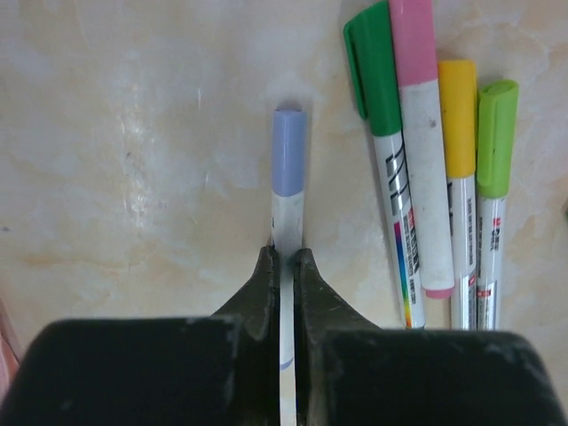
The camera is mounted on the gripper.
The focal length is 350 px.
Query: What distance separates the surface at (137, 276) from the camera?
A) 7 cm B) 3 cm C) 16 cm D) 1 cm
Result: C)
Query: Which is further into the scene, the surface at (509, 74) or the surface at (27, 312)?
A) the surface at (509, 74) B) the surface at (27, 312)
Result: B)
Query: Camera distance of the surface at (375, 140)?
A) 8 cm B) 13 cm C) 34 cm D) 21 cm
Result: B)
